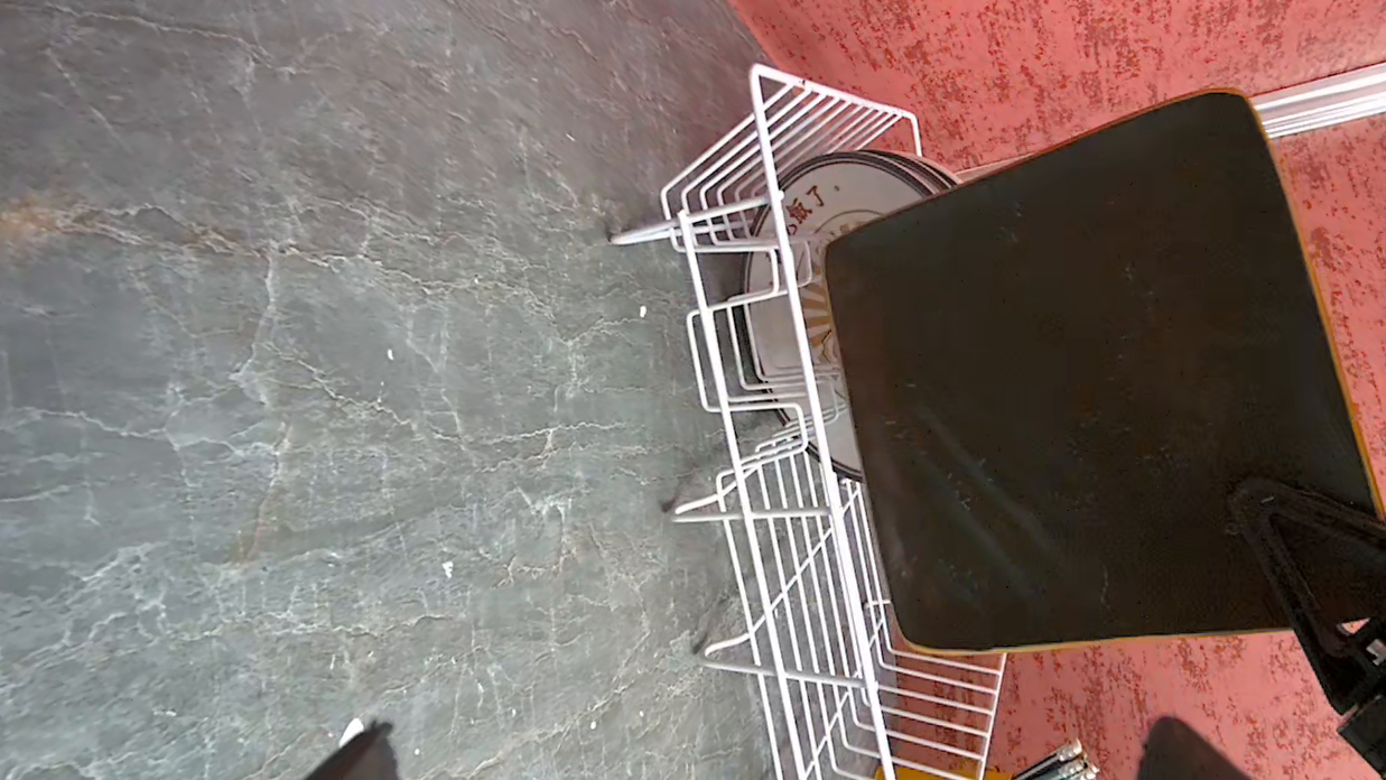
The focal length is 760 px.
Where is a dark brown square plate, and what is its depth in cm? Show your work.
Pixel: (1076, 365)
Edge pixels: (863, 465), (1330, 336)
Apparent span = √((1330 - 863)² + (465 - 336)²) = 484 px
Actual span ≈ 21.4 cm
Depth = focal length × actual span / apparent span = 760 × 21.4 / 484 = 33.6 cm
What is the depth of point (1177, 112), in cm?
33.0
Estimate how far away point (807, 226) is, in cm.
51.0
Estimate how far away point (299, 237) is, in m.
0.259
